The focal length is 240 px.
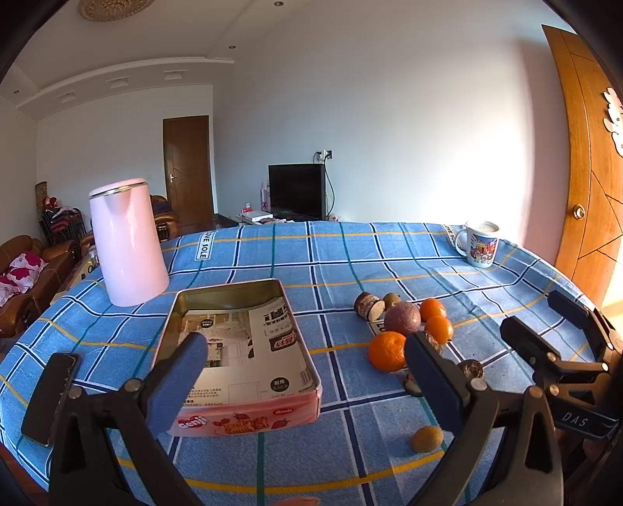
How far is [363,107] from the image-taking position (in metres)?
1.346

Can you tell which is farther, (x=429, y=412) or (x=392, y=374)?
(x=392, y=374)

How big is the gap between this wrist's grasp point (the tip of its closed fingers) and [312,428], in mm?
115

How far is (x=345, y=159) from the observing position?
163.9cm

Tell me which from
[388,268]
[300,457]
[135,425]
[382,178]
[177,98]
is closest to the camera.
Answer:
[135,425]

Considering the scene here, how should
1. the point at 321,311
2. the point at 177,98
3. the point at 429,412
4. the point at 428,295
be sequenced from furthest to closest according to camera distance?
the point at 177,98
the point at 428,295
the point at 321,311
the point at 429,412

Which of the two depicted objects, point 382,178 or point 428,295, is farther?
point 382,178

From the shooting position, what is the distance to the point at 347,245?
0.515 metres

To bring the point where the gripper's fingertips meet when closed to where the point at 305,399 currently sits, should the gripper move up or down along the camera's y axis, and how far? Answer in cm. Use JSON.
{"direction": "down", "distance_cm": 6.7}

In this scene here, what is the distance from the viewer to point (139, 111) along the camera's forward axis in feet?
8.842

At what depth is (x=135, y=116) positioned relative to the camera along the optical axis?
268.4 cm

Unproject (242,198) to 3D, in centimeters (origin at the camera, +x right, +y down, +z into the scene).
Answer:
(-89.5, -98.1, 325.5)

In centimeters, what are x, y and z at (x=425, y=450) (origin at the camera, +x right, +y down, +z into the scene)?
(9.6, 14.7, 12.9)

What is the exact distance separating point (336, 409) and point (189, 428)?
0.132m

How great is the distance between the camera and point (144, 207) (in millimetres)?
335

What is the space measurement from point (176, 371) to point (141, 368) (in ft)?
0.717

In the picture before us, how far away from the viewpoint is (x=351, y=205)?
1729mm

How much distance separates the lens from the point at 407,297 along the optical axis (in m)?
0.363

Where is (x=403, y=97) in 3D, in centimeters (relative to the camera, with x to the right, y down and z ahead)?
(60.4, -104.1, 109.7)

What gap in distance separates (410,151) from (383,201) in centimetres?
39.9

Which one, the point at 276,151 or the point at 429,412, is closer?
the point at 429,412

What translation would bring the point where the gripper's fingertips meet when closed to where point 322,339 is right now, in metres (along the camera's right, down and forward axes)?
(0.022, 0.055, 0.152)

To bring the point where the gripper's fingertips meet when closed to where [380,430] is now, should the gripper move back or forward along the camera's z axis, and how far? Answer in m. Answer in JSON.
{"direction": "forward", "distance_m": 0.032}

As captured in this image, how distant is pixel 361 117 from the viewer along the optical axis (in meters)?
1.396

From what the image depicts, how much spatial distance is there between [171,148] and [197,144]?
0.517 metres

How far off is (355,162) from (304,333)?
157.0cm

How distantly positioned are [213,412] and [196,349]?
95mm
